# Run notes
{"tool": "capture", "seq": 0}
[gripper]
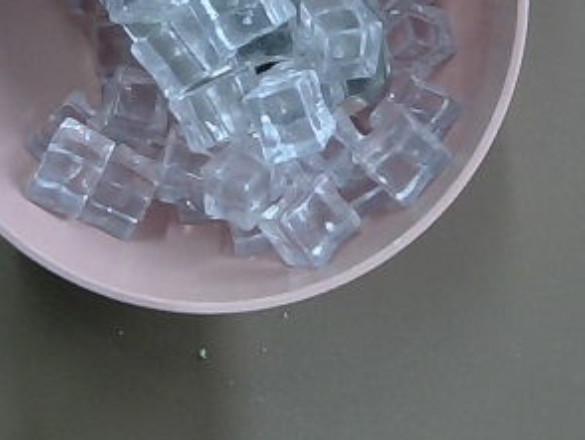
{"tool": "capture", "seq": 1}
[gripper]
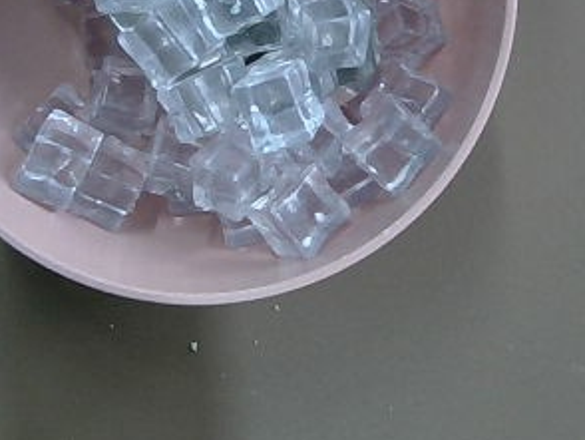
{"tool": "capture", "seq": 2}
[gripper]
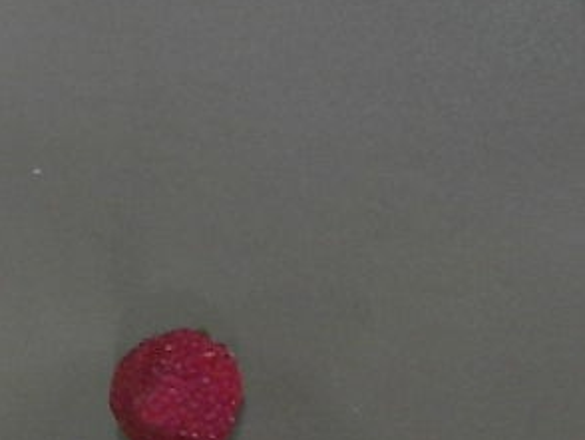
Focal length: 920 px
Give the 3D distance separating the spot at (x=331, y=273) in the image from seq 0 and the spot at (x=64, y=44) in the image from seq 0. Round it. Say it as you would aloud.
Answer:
fifteen centimetres
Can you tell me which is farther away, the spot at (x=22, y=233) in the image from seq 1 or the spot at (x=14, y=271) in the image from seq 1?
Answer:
the spot at (x=14, y=271) in the image from seq 1
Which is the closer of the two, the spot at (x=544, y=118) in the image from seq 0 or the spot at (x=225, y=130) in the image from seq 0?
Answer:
the spot at (x=225, y=130) in the image from seq 0
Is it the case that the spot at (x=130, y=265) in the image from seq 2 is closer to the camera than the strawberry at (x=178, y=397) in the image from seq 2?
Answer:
no
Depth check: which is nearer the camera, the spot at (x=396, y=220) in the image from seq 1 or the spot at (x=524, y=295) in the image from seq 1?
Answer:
the spot at (x=396, y=220) in the image from seq 1
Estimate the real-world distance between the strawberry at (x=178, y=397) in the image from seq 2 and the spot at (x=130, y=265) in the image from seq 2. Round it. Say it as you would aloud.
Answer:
five centimetres
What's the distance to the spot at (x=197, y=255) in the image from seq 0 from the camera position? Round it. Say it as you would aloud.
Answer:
thirty-four centimetres
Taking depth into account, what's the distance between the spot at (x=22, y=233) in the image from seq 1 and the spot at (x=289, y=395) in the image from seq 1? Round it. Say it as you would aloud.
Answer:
fourteen centimetres
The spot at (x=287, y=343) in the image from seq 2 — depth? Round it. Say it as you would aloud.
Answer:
twenty-five centimetres
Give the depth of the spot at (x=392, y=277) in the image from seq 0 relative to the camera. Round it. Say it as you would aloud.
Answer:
thirty-eight centimetres
